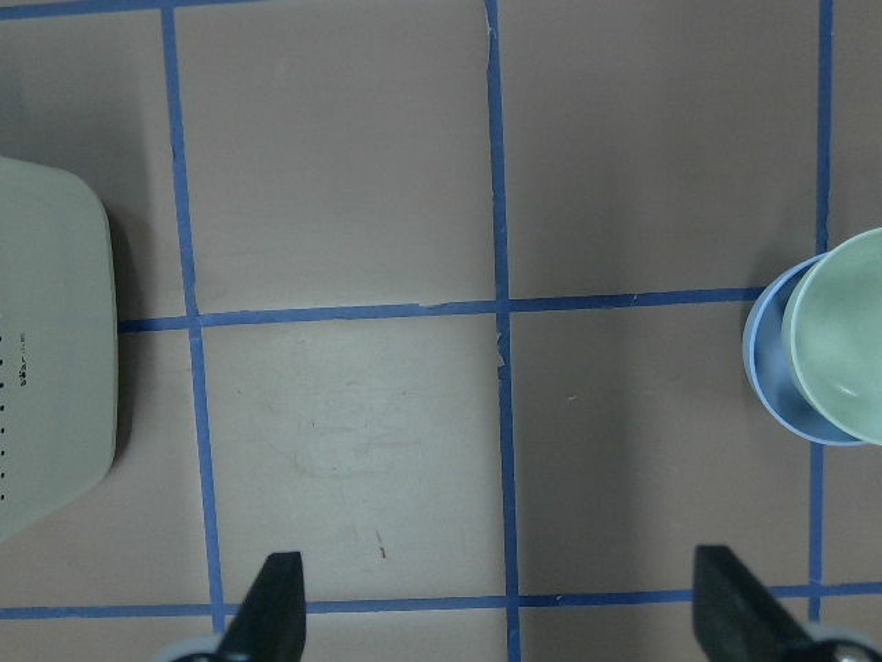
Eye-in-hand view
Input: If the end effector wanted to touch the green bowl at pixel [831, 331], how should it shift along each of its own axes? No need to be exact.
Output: Right 27 cm, up 2 cm, forward 32 cm
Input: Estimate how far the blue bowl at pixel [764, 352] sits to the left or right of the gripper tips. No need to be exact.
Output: Right 21 cm
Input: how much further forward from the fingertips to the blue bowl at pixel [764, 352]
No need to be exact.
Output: 29 cm
